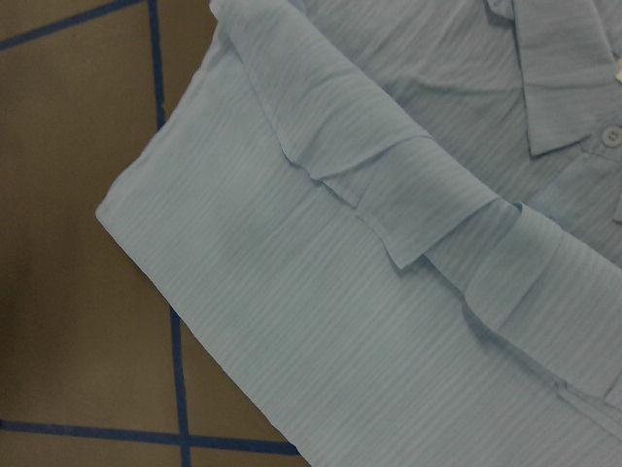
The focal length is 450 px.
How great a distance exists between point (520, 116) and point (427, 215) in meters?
0.091

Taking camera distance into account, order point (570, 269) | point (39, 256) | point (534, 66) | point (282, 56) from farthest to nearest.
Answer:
point (39, 256) > point (282, 56) > point (534, 66) > point (570, 269)

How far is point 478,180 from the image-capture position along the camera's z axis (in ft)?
0.938

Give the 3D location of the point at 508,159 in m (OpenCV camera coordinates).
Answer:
(0.132, -0.049, 0.302)

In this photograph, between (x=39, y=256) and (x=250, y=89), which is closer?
(x=250, y=89)

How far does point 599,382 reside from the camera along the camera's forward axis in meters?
0.278

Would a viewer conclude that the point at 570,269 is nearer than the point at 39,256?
Yes

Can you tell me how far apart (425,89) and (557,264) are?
0.146 m

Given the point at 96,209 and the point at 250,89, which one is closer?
the point at 250,89

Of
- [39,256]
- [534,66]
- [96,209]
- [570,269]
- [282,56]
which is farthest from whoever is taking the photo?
[39,256]

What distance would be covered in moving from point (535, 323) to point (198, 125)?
296mm

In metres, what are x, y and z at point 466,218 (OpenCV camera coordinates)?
(0.098, -0.009, 0.284)

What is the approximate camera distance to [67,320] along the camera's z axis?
432 mm

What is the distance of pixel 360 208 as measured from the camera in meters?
0.334

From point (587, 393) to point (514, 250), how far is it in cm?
10.2

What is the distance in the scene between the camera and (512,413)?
11.83 inches

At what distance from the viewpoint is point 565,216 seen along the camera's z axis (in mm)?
292

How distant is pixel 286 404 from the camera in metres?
0.352

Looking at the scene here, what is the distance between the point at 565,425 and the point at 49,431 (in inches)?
17.83

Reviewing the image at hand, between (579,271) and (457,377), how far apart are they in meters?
0.106

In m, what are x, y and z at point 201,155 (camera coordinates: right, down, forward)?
(-0.093, -0.065, 0.380)

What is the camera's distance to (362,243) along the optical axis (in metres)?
0.335

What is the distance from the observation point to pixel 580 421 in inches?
11.38
